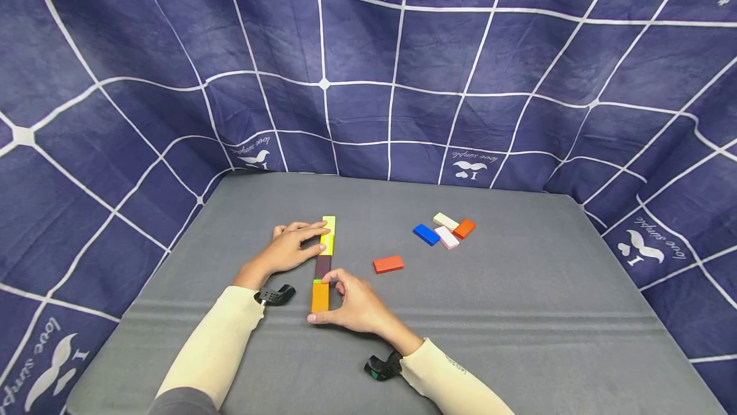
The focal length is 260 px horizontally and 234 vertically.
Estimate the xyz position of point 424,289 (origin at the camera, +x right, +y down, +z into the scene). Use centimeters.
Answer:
(10.4, 18.4, 53.5)

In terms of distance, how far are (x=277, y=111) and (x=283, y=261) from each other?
402 millimetres

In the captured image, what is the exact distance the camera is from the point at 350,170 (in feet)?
2.481

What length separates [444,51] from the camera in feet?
1.620

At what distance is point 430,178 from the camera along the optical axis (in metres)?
0.782

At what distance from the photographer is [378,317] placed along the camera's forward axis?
403 millimetres

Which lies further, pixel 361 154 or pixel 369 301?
pixel 361 154

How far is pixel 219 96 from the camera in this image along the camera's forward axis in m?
0.530

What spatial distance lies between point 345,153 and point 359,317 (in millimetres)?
463

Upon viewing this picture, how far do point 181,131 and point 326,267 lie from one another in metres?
0.438

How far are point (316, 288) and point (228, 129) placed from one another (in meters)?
0.425

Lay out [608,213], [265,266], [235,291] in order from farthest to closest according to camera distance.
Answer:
[608,213]
[265,266]
[235,291]

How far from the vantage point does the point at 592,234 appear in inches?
26.47

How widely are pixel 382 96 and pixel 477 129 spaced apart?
0.785 ft

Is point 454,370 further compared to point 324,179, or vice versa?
point 324,179

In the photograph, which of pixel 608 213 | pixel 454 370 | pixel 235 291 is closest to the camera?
pixel 454 370

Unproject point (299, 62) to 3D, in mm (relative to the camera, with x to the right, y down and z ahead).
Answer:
(-142, -307, 506)

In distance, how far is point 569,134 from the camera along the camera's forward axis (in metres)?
0.604

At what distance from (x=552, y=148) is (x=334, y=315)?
0.651 metres

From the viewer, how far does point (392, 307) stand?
50.5cm

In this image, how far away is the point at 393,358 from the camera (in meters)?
0.401

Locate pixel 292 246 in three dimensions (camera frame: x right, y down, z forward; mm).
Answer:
(-162, 86, 527)
